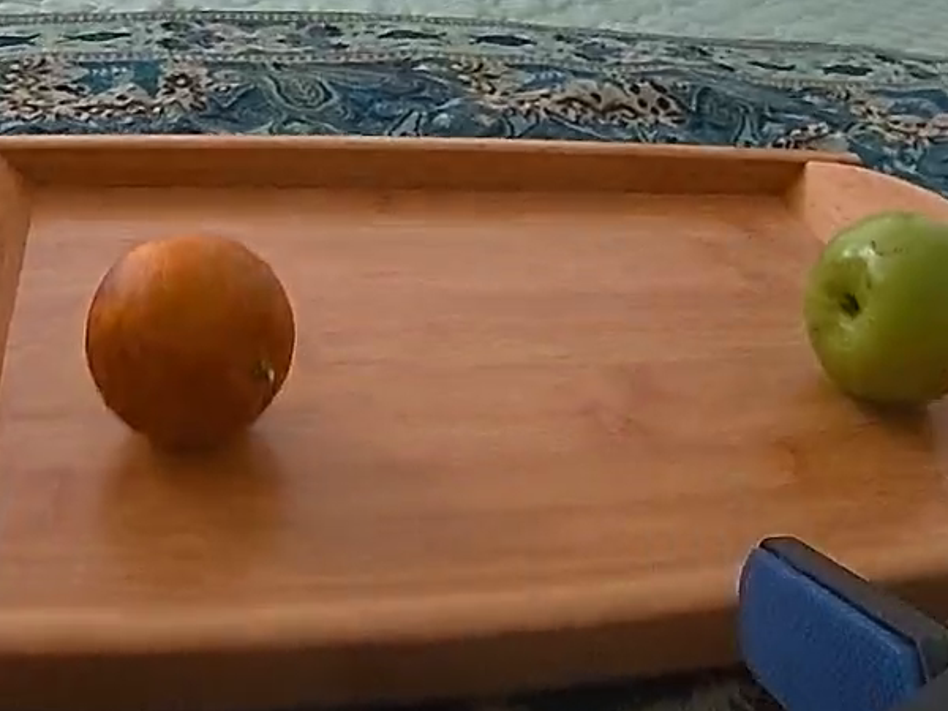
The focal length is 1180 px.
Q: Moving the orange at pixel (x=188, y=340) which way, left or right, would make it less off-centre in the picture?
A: right
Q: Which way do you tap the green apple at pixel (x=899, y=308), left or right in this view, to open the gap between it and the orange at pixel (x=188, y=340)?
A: right
